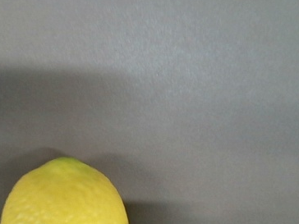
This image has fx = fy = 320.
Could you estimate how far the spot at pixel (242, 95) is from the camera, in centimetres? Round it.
18 cm
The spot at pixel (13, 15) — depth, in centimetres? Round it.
16 cm
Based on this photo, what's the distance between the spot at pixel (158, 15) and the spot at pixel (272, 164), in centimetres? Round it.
11 cm
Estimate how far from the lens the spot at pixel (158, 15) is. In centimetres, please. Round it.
17 cm
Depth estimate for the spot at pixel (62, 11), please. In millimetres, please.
159 mm
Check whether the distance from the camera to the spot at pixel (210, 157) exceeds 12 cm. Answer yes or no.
Yes
